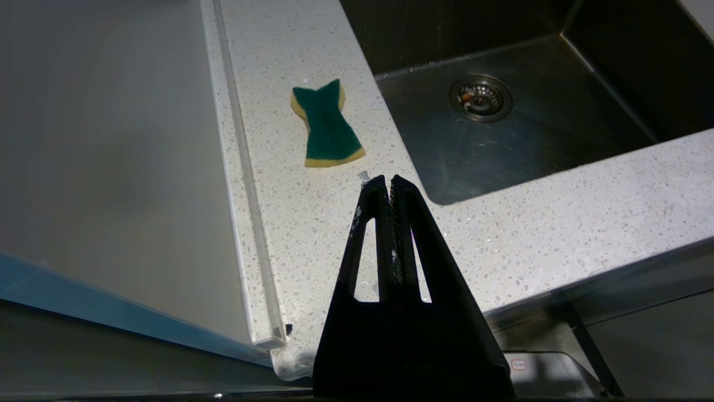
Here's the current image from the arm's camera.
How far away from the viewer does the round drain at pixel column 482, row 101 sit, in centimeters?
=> 67.5 cm
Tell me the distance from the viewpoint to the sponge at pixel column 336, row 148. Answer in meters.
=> 0.355 m
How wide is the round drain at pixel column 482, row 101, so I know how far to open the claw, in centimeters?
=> 11.4 cm
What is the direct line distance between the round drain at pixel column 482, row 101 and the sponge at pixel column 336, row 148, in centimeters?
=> 43.6 cm
